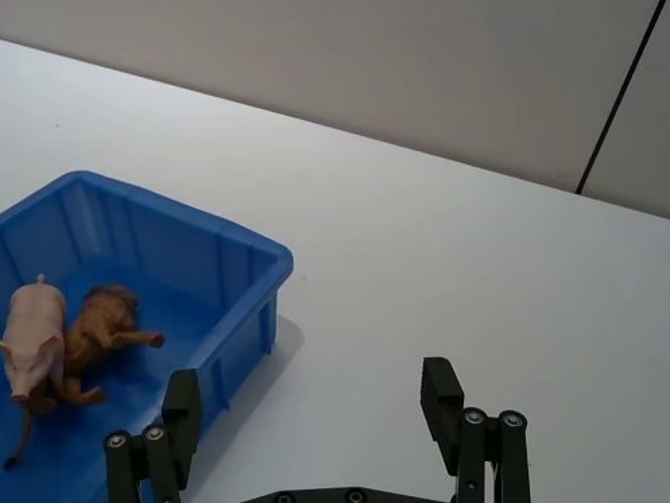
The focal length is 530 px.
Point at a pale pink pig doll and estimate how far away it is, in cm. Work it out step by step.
Location: (33, 344)
Edges: (3, 337), (62, 339)
Apparent size = √((62 - 3)² + (339 - 337)²) = 59 px
Actual size ≈ 3.0 cm
Distance from the camera = focal length × actual size / apparent size = 530 × 3.0 / 59 = 26.9 cm
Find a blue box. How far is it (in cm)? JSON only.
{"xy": [206, 277], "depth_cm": 35.3}
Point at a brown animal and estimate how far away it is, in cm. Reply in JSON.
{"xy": [101, 331], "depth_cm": 30.6}
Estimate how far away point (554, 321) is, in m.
0.37
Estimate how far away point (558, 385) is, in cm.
32.9
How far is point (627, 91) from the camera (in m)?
0.42
